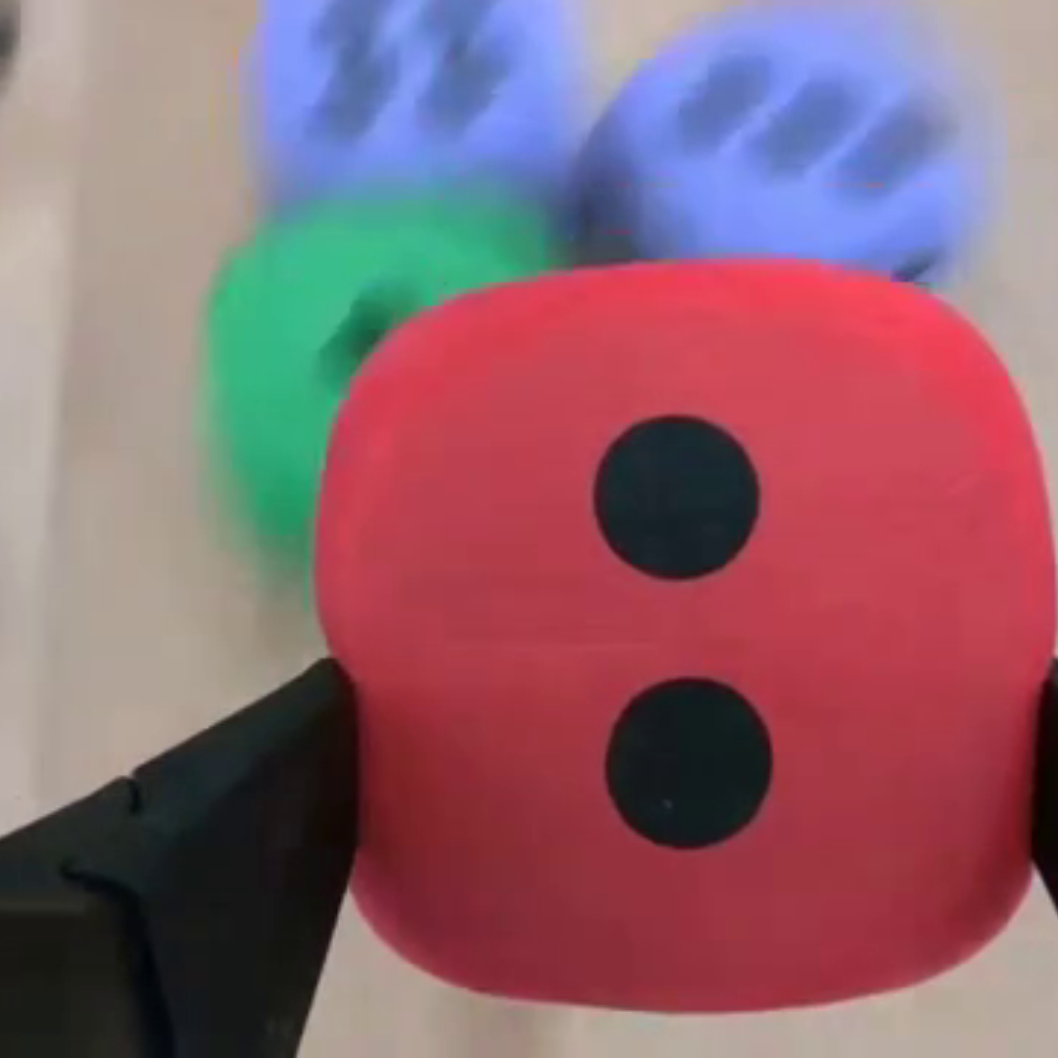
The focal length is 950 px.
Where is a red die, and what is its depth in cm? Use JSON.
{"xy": [689, 630], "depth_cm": 9.0}
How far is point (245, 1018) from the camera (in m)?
0.075
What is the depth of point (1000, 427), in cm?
9.1
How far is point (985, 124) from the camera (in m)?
0.312
